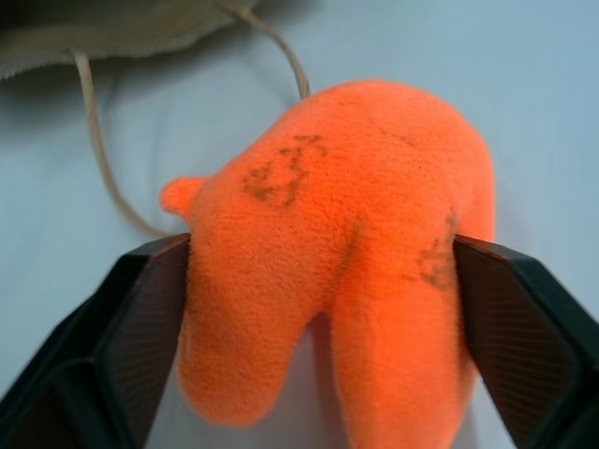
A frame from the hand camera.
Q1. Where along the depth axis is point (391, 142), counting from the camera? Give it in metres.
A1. 0.088 m from the camera.

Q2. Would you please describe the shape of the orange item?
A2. It is rounded and lumpy, with a small nub on the left and two thick, leg-like parts pointing downward.

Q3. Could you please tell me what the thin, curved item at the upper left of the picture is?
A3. A beige string or cord

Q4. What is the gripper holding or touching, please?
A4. A bright orange plush toy

